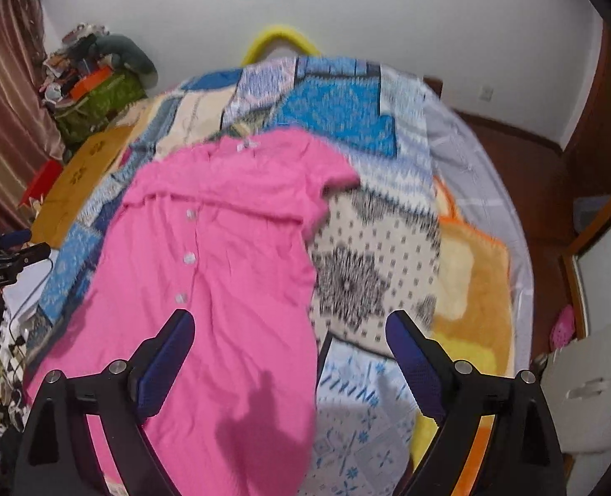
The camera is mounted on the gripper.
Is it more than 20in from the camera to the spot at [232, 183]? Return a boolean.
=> False
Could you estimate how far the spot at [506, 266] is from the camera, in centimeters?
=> 33.6
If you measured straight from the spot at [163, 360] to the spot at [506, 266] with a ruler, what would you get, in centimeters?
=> 47.1
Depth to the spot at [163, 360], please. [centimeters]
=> 7.2
